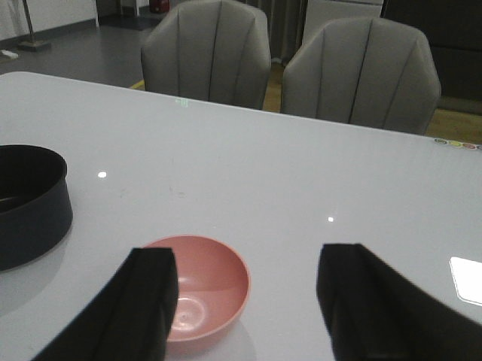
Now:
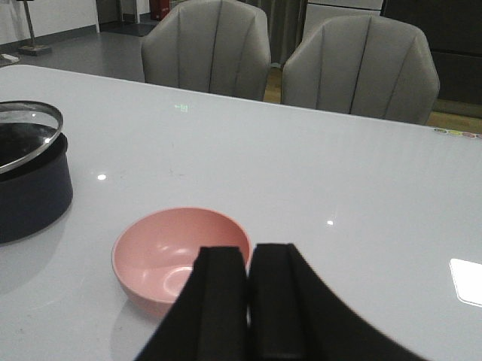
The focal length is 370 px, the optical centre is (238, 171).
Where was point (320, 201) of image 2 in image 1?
[319, 220]
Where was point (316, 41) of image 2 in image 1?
[317, 45]
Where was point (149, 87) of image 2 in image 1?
[148, 96]
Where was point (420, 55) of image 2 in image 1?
[421, 60]
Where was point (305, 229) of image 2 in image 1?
[304, 252]
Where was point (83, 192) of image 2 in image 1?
[83, 214]
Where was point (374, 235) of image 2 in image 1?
hidden
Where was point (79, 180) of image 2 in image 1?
[78, 200]
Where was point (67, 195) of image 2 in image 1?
[67, 219]
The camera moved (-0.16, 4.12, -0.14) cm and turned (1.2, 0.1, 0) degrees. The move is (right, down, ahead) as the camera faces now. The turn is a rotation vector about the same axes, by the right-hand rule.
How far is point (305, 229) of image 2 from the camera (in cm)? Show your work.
Same point in image 1: (304, 252)
Lens distortion: small
Without the rotation = (304, 252) rotated by (-1.2, -0.1, 0) degrees = (304, 260)
Shift in y = 260 − 229 = 31 px
Pixels from centre = 260 − 171 = 89 px
Depth = (focal length × move down − pixels from centre × move ahead) ÷ shift = (370 × 4.12 − 89 × (-0.14)) ÷ 31 = (1524.4 − (-12.46)) ÷ 31 = 1536.86 ÷ 31 = 49.6 cm
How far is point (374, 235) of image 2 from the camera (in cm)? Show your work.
Same point in image 1: hidden, so can't triangulate
Depth by eye ≈ 49.2 cm
